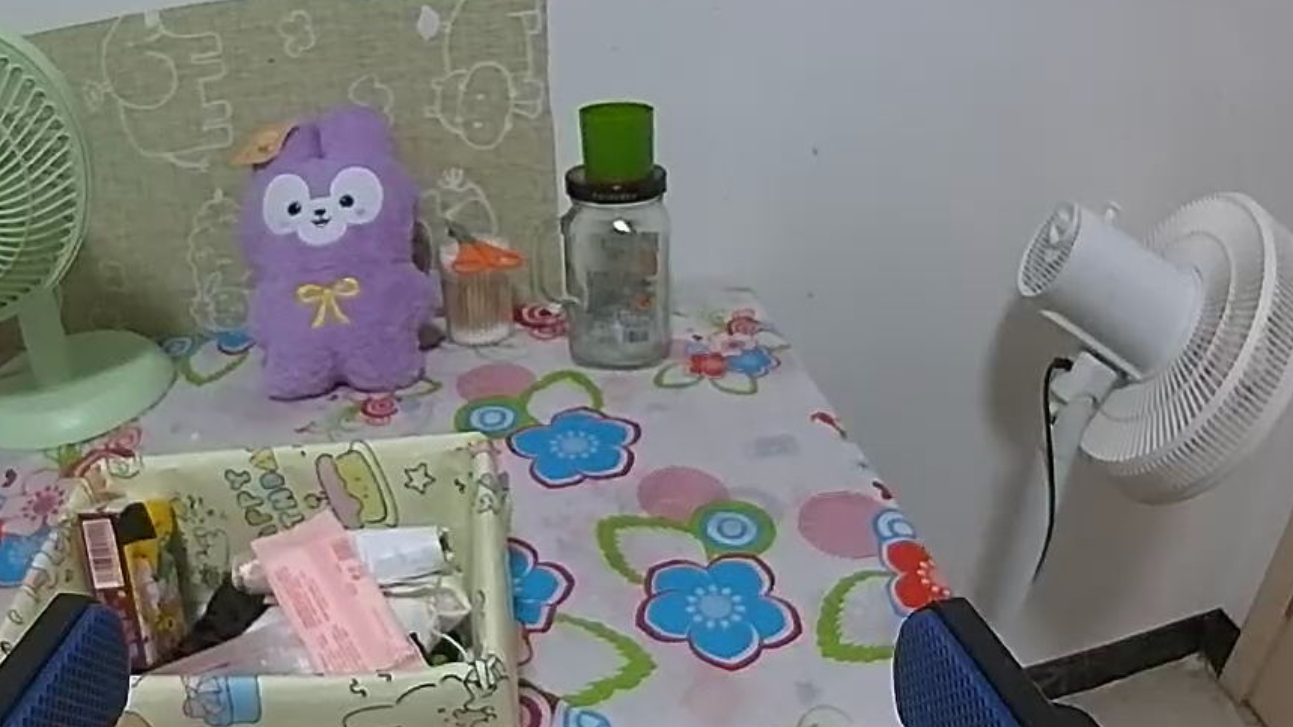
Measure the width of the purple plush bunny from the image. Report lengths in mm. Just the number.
124

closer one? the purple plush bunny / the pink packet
pink packet

